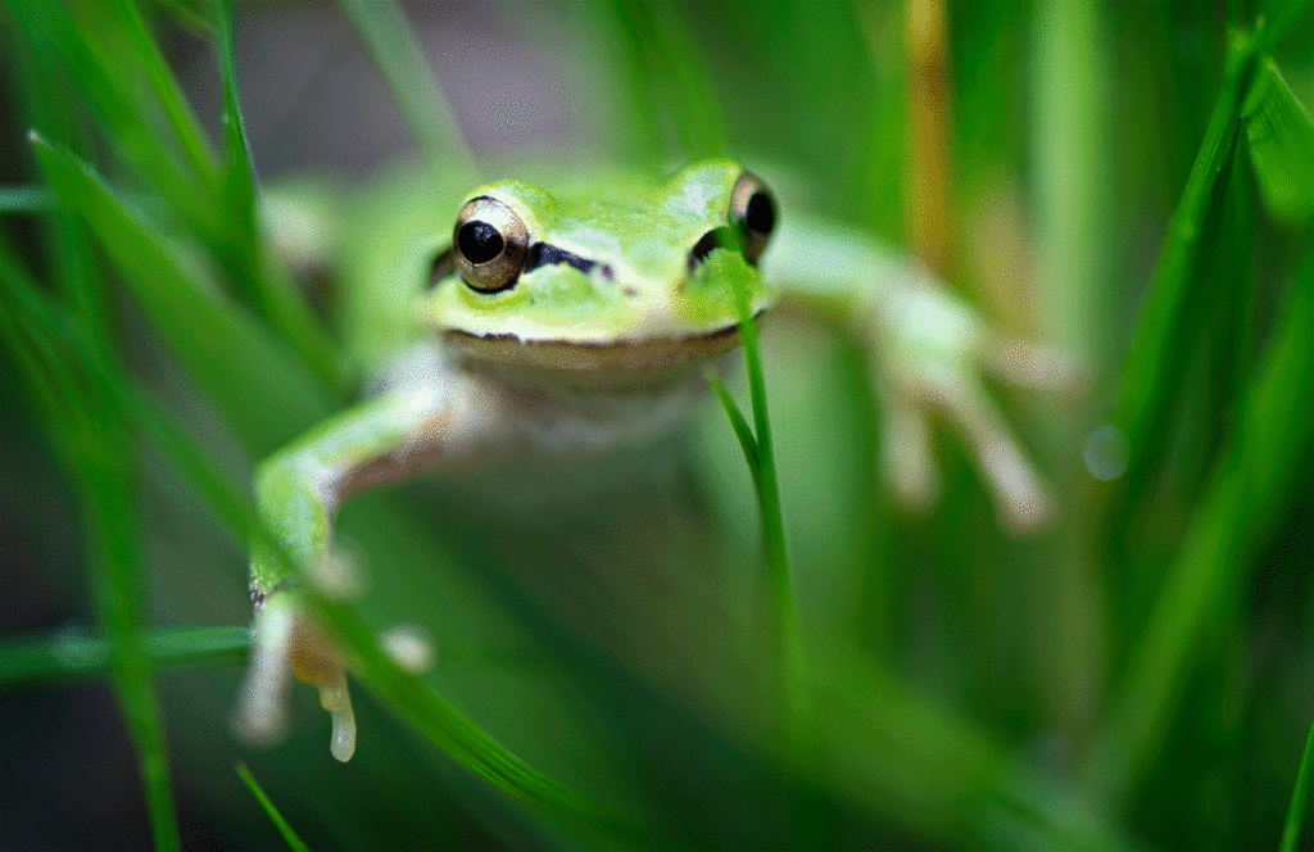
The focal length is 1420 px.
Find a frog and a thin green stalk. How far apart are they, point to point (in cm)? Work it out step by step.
Frog: at (607, 362), depth ≈ 5.5 cm
Thin green stalk: at (770, 536), depth ≈ 4.6 cm
Difference in the image plane ≈ 0.8 cm
Depth difference = 5.5 - 4.6 = 0.9 cm
Total distance = √(difference in the image plane² + depth difference²) = √(0.8² + 0.9²) = 1.2 cm
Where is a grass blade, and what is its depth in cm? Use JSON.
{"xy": [1178, 273], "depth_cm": 5.1}
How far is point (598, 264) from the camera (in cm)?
5.4
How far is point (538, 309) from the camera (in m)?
0.055
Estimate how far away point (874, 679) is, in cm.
6.7
